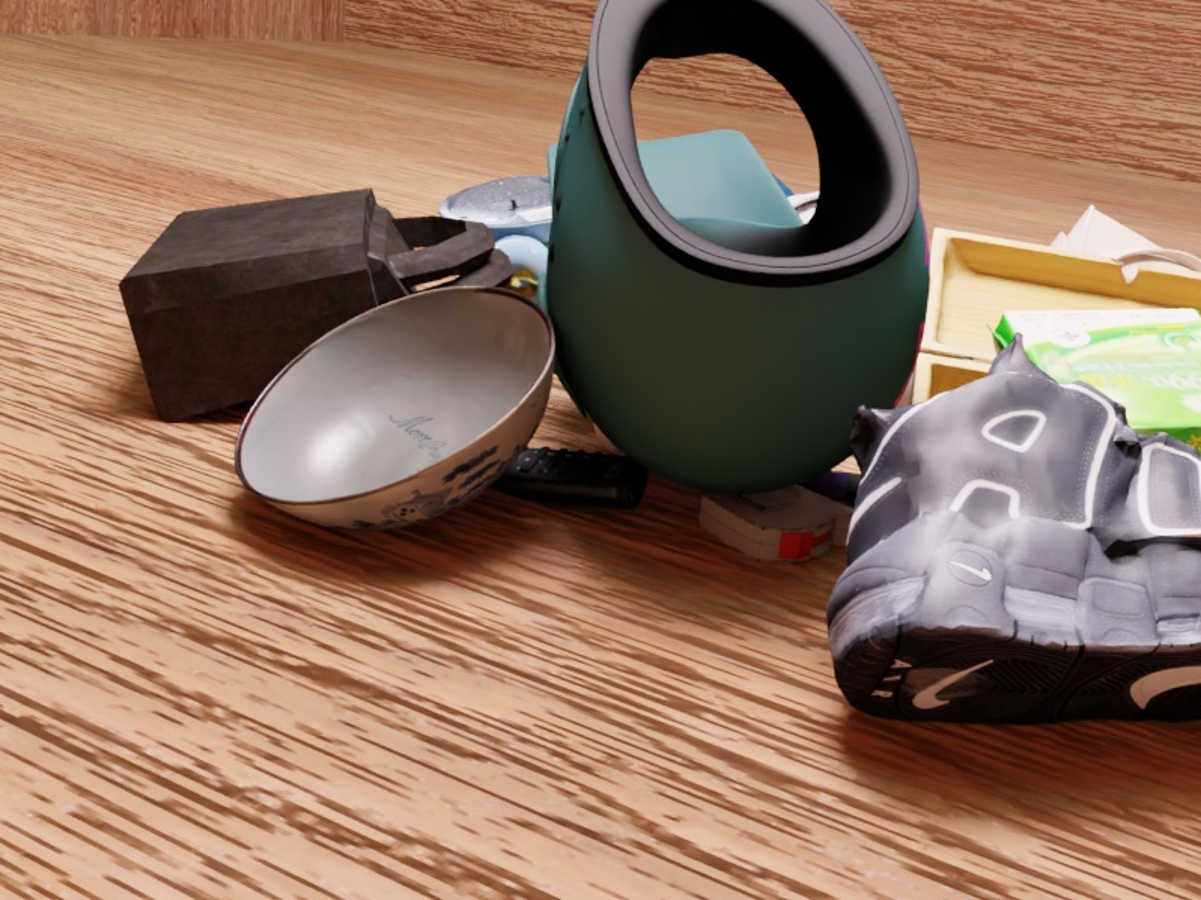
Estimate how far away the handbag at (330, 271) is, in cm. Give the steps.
Edges: (149, 393), (490, 233)
True size ≈ 22.1 cm
Apparent size = √((490 − 149)² + (393 − 233)²) = 377 px
Focal length ≈ 1380 px
Distance from the camera = focal length × true size ÷ apparent size = 1380 × 22.1 ÷ 377 = 80.9 cm
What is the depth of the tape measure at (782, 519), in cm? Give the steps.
Edges: (698, 517), (845, 517)
True size ≈ 7.1 cm
Apparent size = 845 − 698 = 147 px
Distance from the camera = focal length × true size ÷ apparent size = 1380 × 7.1 ÷ 147 = 66.7 cm
